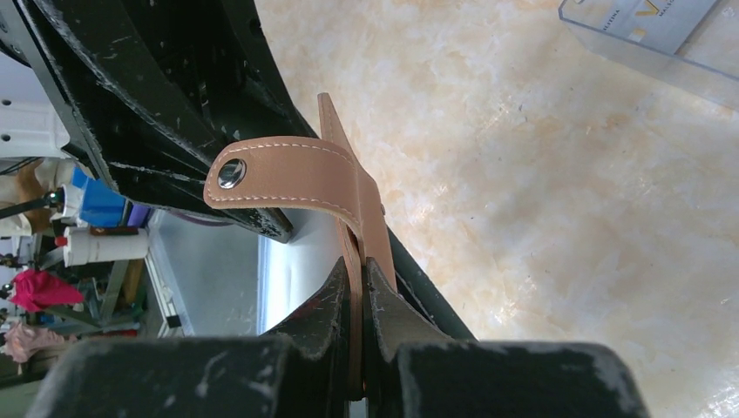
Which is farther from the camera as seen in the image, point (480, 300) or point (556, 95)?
point (480, 300)

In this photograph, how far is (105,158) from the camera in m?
0.149

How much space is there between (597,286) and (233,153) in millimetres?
281

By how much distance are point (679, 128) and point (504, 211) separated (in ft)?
0.435

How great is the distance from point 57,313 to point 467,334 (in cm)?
374.6

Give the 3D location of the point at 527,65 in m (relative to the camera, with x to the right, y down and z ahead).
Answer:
(0.133, -0.123, 0.316)

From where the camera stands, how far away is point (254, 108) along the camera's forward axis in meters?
0.174

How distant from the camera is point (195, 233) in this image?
751 mm

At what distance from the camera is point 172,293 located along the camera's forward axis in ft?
2.737

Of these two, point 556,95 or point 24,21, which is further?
point 556,95

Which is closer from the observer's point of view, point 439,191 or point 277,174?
point 277,174

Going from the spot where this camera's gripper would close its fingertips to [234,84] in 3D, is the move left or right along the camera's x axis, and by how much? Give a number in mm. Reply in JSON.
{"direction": "left", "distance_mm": 57}

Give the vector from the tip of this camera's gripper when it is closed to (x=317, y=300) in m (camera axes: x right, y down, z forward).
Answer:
(-0.010, 0.003, -0.051)

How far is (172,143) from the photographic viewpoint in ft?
0.502

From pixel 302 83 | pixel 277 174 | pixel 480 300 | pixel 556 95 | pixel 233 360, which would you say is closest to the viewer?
pixel 233 360

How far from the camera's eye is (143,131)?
15.5cm

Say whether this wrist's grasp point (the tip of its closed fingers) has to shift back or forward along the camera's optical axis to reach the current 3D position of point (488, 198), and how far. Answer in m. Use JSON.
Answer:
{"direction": "forward", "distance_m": 0.191}

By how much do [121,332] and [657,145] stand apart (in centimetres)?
405.2

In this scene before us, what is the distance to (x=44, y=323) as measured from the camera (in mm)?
2948

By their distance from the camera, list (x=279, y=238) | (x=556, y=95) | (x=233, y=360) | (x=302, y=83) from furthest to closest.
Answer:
(x=302, y=83), (x=556, y=95), (x=279, y=238), (x=233, y=360)

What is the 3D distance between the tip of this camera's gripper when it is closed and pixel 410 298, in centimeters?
26.9

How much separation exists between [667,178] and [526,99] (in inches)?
4.69

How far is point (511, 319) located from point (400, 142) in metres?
0.208

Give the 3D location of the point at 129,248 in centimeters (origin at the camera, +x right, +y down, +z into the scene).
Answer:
(-59.3, 9.1, 92.2)

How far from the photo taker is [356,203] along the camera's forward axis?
0.110 meters

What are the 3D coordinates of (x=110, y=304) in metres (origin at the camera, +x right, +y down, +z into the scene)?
(-2.227, 0.796, 3.196)

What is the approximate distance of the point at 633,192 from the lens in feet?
0.871
